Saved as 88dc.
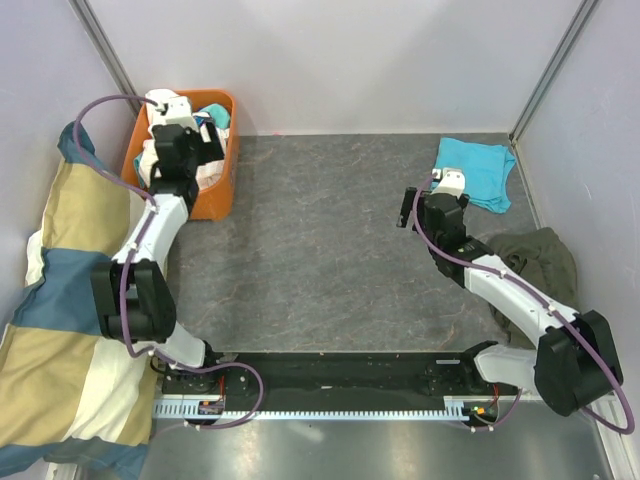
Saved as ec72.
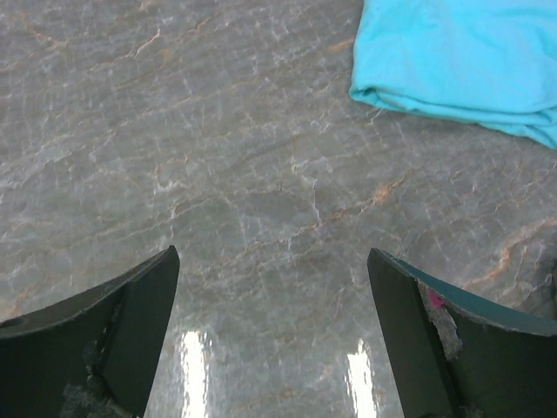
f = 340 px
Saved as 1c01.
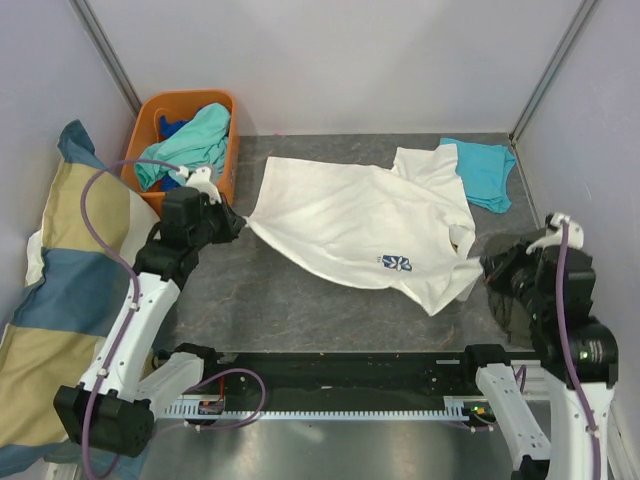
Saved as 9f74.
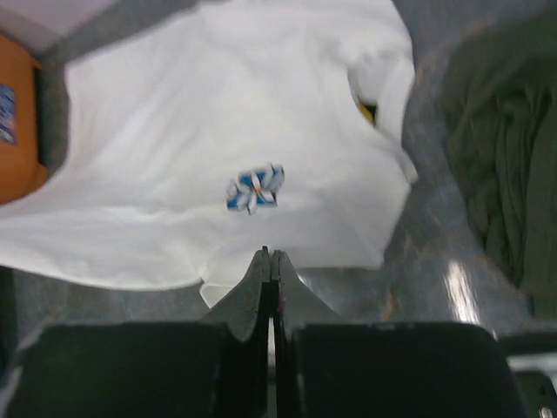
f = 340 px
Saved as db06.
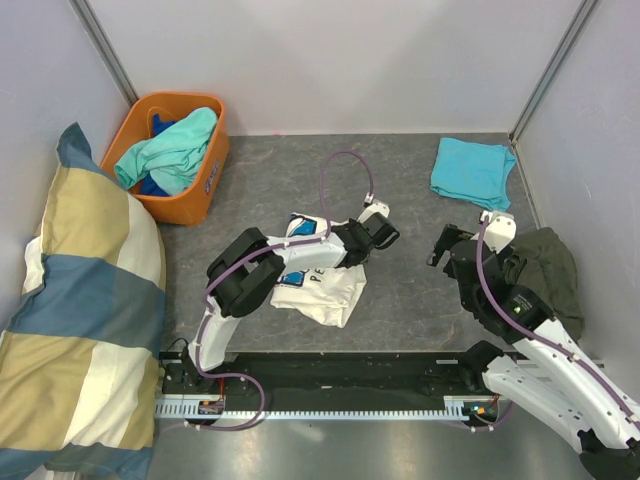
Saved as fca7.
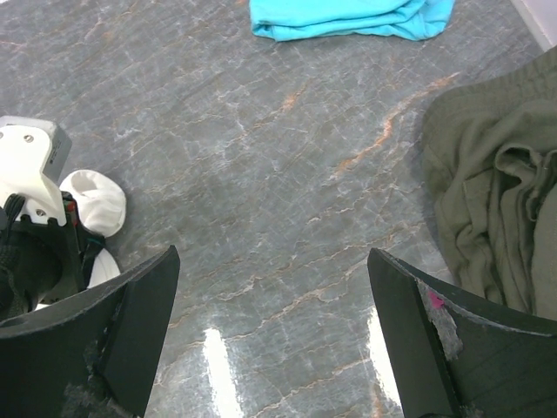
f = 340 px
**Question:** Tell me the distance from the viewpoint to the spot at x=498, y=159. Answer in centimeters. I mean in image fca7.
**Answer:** 26.3 centimetres.

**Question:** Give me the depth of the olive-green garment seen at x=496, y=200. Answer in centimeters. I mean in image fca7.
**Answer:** Somewhere near 28.0 centimetres.

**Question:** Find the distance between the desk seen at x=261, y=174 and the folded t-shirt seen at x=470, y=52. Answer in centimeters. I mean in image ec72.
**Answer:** My estimate is 22.9 centimetres.

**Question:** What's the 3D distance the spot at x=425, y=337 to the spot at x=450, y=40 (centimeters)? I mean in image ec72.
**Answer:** My estimate is 32.6 centimetres.

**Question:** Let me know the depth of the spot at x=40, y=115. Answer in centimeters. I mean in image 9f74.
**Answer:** The camera is 71.1 centimetres from the spot at x=40, y=115.

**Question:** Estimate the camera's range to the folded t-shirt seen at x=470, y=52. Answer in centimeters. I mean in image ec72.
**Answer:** I'd estimate 31.8 centimetres.

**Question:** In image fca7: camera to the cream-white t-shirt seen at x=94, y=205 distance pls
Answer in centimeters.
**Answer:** Looks like 35.9 centimetres.

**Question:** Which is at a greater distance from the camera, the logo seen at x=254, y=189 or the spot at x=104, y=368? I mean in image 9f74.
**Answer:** The logo seen at x=254, y=189 is the more distant one.

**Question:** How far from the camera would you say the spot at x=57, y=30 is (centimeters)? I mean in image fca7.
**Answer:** 48.3 centimetres or so.

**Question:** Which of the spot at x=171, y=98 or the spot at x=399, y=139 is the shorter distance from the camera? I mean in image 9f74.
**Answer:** Going with the spot at x=399, y=139.

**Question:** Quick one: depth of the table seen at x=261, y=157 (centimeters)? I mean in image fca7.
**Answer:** Approximately 37.7 centimetres.

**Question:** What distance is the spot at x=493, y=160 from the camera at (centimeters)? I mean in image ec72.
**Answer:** I'd say 30.6 centimetres.

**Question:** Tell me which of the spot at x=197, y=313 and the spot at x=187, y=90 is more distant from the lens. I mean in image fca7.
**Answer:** I think the spot at x=187, y=90.

